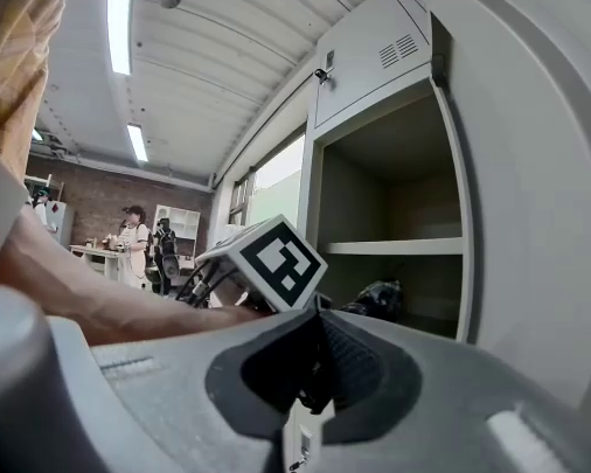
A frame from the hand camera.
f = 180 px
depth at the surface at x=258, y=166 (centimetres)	303.2
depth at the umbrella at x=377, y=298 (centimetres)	22.7
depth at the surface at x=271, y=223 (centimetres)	13.8
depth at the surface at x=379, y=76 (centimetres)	21.1
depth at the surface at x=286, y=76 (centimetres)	149.1
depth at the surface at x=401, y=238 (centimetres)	55.1
